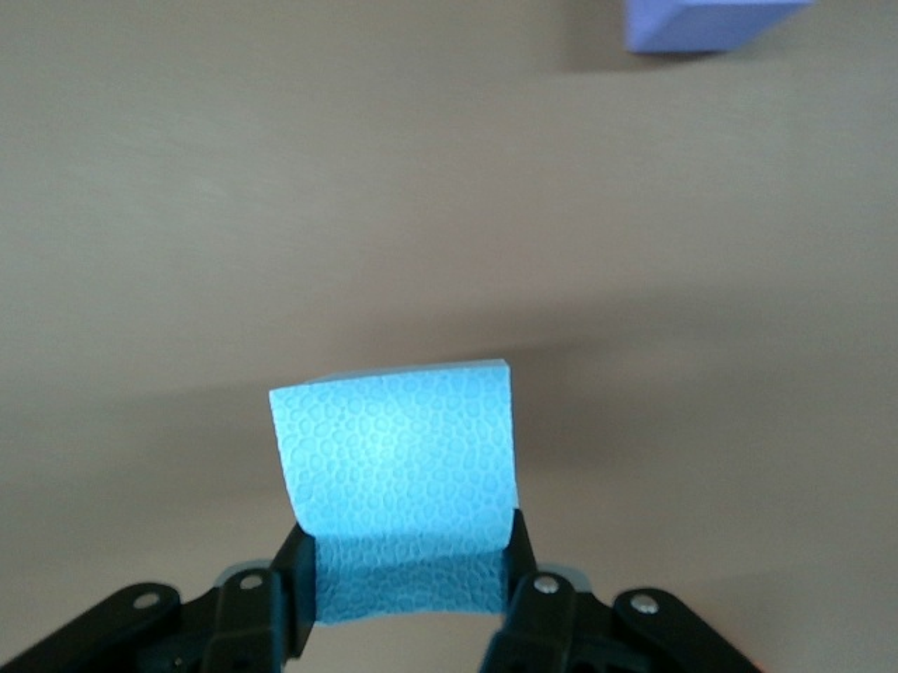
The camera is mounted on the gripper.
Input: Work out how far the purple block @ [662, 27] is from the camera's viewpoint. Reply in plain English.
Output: The purple block @ [662, 27] sits about 25.9 cm away.
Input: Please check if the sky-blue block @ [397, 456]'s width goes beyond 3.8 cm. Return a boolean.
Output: True
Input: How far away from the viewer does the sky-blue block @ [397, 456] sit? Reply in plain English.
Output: 13.2 cm.
